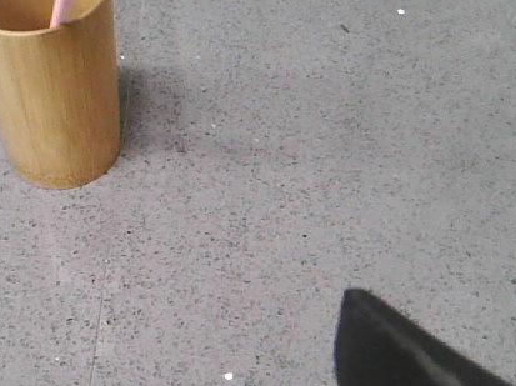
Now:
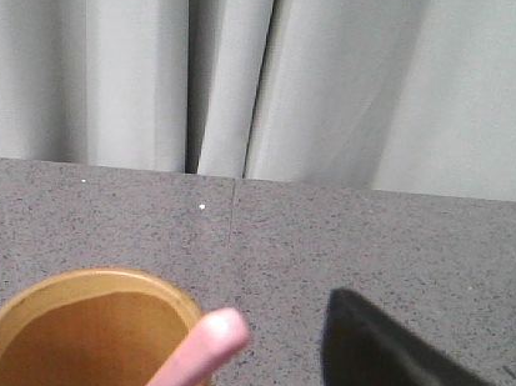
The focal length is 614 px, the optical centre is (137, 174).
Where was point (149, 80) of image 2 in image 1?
out of view
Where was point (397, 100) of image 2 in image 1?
out of view
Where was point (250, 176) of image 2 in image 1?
out of view
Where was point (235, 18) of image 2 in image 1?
out of view
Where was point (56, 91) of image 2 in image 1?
out of view
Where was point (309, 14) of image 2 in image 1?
out of view
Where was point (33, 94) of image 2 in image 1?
out of view
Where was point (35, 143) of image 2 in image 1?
out of view
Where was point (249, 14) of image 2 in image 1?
out of view
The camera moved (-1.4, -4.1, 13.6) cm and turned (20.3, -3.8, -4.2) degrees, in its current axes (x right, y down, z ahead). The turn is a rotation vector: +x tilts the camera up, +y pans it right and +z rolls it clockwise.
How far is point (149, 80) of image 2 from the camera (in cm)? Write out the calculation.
Match in image 1: out of view, so can't triangulate
Estimated depth ≈ 51.5 cm
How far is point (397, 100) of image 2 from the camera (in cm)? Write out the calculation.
Match in image 1: out of view, so can't triangulate
Estimated depth ≈ 52.6 cm
